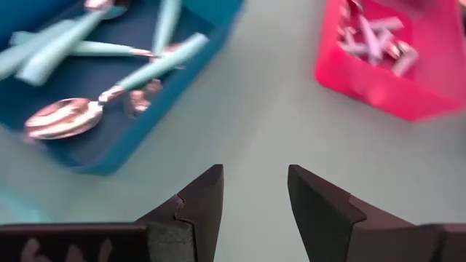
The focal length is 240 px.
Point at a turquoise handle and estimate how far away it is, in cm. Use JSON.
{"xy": [156, 68], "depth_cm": 25.2}
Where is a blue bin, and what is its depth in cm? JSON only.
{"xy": [202, 14], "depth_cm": 31.5}
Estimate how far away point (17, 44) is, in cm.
23.0
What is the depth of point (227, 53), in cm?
30.6
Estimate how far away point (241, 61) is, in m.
0.305
